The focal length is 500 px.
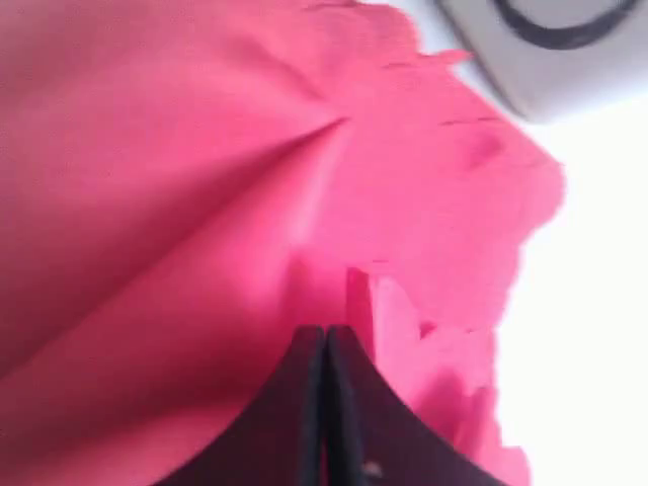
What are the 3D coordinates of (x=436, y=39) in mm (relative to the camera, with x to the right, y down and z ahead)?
(55, -88, 241)

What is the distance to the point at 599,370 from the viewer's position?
265 mm

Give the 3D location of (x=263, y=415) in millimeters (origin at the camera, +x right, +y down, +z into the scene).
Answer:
(-9, 30, 78)

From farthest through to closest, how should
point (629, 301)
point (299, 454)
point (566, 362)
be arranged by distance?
point (629, 301) > point (566, 362) > point (299, 454)

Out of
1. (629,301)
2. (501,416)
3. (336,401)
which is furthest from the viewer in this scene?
(629,301)

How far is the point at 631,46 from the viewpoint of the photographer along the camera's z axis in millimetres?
206

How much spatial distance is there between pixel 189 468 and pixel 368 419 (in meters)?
0.03

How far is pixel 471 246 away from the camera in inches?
8.67

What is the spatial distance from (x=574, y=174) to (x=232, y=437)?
27.1 cm

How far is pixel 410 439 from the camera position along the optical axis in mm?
72

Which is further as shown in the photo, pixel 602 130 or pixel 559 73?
pixel 602 130

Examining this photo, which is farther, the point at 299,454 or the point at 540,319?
the point at 540,319

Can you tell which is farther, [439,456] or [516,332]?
[516,332]

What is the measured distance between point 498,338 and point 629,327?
0.12m

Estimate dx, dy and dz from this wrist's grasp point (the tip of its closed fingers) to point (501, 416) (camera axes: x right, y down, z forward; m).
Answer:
(0.076, 0.050, 0.098)

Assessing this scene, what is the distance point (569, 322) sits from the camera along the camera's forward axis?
10.13 inches

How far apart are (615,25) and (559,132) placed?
0.09m

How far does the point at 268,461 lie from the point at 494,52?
229 millimetres

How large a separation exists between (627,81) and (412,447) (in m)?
0.21

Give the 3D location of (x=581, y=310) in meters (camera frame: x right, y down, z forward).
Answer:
(0.136, 0.046, 0.265)

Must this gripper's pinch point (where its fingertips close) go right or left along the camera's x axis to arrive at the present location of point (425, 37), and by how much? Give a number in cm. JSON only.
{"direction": "right", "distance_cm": 4.7}

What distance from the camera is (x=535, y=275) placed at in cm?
24.9

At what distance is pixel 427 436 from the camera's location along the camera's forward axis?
0.240ft

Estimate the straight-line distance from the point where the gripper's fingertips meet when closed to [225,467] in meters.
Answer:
0.06

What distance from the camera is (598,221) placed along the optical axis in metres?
0.29

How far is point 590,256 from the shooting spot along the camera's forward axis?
11.01 inches

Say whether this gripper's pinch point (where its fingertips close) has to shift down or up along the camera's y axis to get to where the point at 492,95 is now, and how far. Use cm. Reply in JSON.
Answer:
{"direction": "up", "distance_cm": 9.9}
